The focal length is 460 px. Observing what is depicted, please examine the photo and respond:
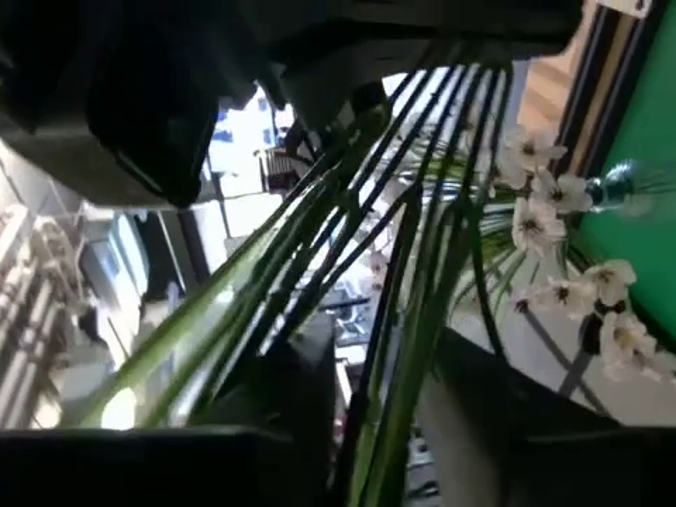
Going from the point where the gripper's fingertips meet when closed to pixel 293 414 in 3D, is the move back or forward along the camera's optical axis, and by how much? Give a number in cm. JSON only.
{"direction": "back", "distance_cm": 4.9}

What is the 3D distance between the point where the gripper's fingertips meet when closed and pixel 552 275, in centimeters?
20.5

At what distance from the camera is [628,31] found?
466 millimetres

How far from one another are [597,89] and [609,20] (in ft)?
0.233

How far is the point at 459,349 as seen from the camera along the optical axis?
84 mm

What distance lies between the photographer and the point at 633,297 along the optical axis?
0.540 m

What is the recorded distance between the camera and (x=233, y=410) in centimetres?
6.2

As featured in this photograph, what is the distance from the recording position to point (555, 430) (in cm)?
5.6

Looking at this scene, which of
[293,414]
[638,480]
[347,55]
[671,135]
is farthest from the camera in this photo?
[671,135]

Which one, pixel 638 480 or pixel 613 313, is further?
pixel 613 313

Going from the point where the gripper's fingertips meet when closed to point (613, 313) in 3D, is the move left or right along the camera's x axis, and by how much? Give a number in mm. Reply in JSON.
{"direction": "right", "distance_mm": 141}

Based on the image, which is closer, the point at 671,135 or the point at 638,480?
the point at 638,480

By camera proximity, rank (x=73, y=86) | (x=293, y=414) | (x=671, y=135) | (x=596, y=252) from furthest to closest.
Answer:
(x=596, y=252) → (x=671, y=135) → (x=73, y=86) → (x=293, y=414)

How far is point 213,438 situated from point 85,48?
116mm

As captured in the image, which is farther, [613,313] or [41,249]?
[41,249]

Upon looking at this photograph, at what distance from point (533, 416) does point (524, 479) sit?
1.2cm

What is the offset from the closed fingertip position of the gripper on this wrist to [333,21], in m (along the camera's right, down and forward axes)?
(-0.010, -0.087, 0.023)

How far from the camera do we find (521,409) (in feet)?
0.206

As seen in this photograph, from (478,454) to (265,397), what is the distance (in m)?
0.031

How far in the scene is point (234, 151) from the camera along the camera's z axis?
4228 mm

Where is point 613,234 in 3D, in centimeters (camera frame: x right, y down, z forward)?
(33.2, -2.3, 55.3)

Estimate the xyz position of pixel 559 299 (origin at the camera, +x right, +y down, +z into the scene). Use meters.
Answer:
(0.132, 0.027, 0.272)

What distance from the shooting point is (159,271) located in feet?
15.469

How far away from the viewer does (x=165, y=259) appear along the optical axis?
467.2cm

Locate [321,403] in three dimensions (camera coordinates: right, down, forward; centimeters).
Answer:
(-0.2, 2.2, 6.5)

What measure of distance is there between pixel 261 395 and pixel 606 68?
1.911 feet

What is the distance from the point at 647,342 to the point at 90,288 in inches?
178.48
